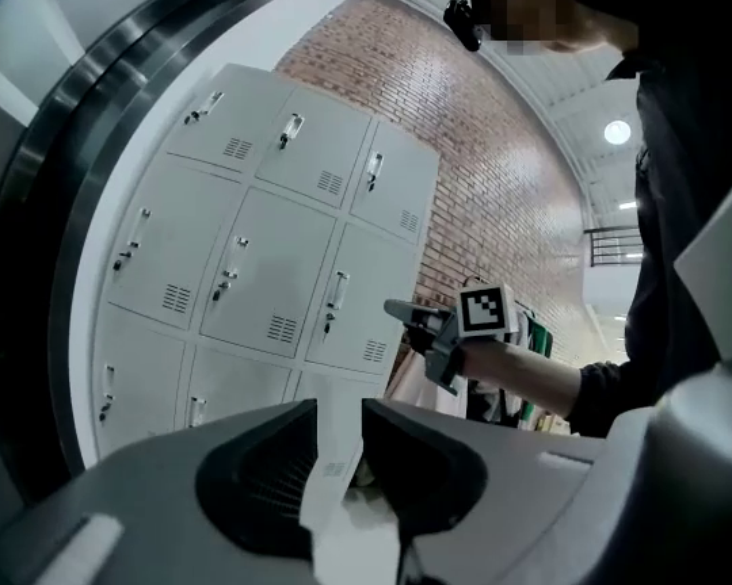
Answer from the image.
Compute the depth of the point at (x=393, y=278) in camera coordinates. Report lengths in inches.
25.9 in
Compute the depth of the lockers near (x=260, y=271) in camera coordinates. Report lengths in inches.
19.1 in
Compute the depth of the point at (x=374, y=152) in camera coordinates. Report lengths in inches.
25.0 in
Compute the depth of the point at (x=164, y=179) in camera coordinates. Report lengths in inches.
14.1 in
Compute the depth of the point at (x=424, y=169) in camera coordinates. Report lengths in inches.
28.7 in
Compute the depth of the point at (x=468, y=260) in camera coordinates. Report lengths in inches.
57.6 in
